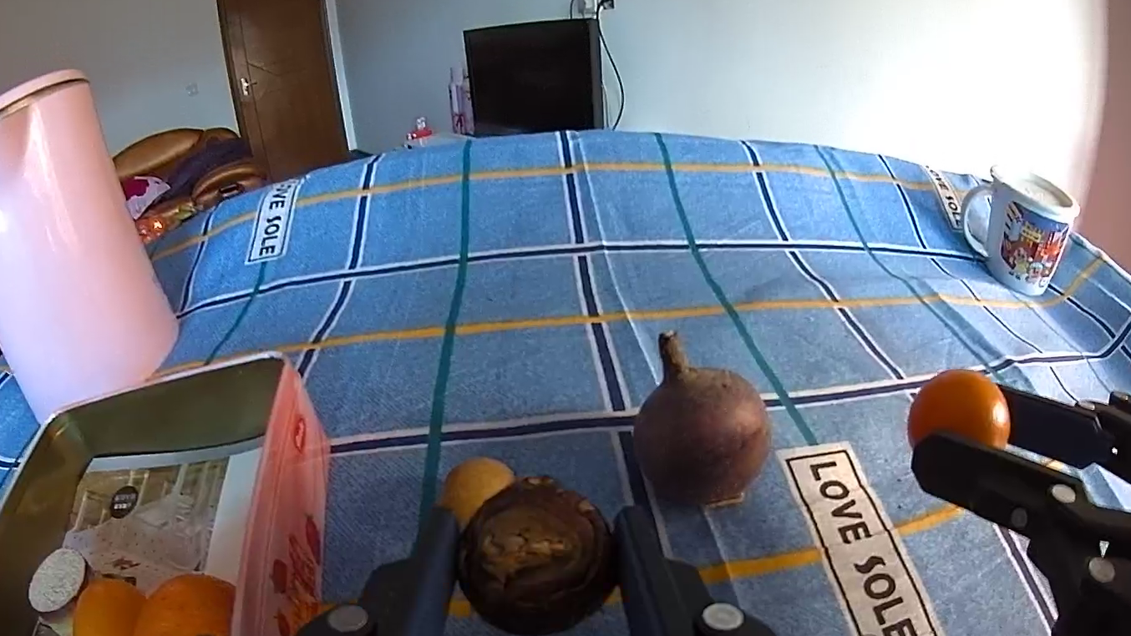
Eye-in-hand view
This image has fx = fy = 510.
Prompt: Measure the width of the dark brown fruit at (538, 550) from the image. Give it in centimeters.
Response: About 3.6 centimeters

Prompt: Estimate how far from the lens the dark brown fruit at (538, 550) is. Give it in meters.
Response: About 0.107 meters

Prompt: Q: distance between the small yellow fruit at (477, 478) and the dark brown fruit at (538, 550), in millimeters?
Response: About 60 millimeters

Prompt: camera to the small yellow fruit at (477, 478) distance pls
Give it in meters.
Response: About 0.164 meters

